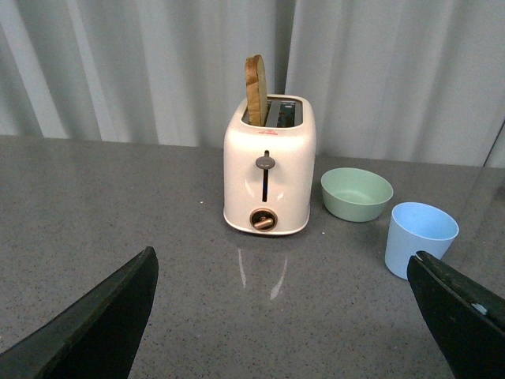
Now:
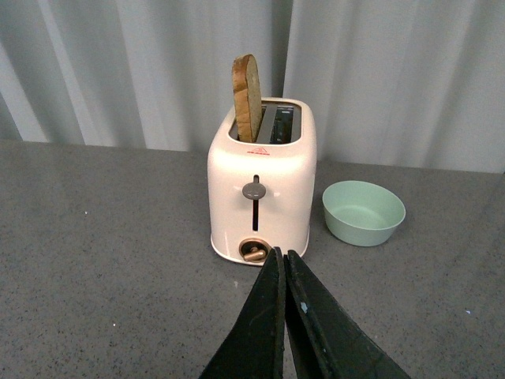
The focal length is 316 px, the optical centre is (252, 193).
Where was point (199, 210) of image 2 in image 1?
[210, 194]
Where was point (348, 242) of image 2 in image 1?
[344, 218]
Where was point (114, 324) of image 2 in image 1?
hidden
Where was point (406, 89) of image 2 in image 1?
[394, 90]
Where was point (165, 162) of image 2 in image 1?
[177, 155]
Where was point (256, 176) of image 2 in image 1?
[266, 151]
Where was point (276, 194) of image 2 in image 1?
[283, 168]
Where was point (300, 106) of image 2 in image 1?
[301, 101]
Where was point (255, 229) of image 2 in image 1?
[264, 200]
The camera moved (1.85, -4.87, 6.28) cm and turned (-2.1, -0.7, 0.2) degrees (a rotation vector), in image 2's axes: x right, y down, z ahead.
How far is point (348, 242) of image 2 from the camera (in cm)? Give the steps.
Same point in image 1: (344, 218)
Lens distortion: small
With the camera's turn undone = (344, 218) rotated by (2.1, 0.7, -0.2) degrees = (348, 206)
Disparity in y = 206 - 242 = -36 px
Pixels from centre = 206 - 193 = 13 px
Depth = (focal length · move down - pixels from centre · move ahead) / disparity = (316 · (-4.87) - 13 · 6.28) / (-36) = (-1538.92 - 81.64) / (-36) = -1620.56 / (-36) = 45.0 cm
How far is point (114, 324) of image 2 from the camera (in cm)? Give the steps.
Same point in image 1: hidden, so can't triangulate
Depth ≈ 34.6 cm
